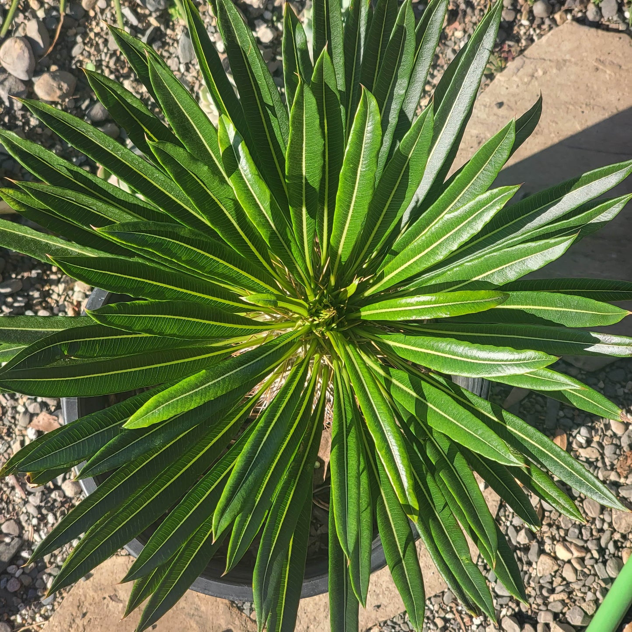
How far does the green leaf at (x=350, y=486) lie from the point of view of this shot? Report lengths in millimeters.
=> I'd estimate 709mm.
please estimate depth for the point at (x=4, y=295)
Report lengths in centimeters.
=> 110.4cm or so.
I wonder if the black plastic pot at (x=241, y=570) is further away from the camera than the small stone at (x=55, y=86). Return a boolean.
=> False
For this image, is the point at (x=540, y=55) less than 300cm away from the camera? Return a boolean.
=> True
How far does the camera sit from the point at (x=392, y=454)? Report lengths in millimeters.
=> That's 687mm.
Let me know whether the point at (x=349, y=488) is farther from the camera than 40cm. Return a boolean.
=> True
